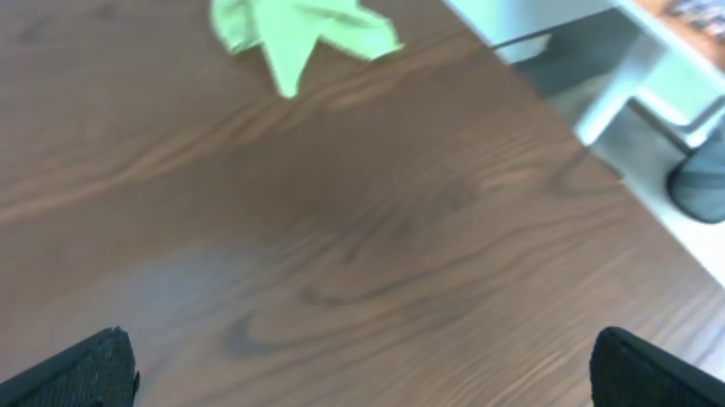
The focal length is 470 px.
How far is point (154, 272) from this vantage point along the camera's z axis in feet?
1.407

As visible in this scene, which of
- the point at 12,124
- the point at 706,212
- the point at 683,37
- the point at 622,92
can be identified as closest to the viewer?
the point at 12,124

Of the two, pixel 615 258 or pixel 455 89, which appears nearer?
pixel 615 258

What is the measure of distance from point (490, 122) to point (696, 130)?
1660 millimetres

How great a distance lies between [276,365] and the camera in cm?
40.4

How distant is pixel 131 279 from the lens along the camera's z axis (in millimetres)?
422

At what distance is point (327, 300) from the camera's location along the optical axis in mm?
440

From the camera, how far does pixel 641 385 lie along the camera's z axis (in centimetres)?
8.1

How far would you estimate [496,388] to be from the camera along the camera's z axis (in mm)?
422

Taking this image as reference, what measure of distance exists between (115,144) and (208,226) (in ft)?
0.468

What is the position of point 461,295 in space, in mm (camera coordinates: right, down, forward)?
(96, 89, 462)

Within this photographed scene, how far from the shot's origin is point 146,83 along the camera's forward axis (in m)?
0.540

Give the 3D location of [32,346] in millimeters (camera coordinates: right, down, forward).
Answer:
(-270, 117, 381)

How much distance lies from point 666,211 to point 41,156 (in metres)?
1.841

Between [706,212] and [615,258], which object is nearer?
[615,258]

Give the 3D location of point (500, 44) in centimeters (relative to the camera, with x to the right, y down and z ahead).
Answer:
(40.6, -46.9, 138.0)

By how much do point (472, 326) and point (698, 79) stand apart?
6.066 feet

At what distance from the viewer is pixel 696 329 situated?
1.577 feet

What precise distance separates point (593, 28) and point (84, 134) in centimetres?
167.0

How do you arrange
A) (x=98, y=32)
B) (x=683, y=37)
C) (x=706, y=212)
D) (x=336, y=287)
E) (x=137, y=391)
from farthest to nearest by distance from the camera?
(x=706, y=212) → (x=683, y=37) → (x=98, y=32) → (x=336, y=287) → (x=137, y=391)

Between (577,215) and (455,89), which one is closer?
(577,215)

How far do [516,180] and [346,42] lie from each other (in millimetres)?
278

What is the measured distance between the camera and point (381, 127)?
0.558 meters
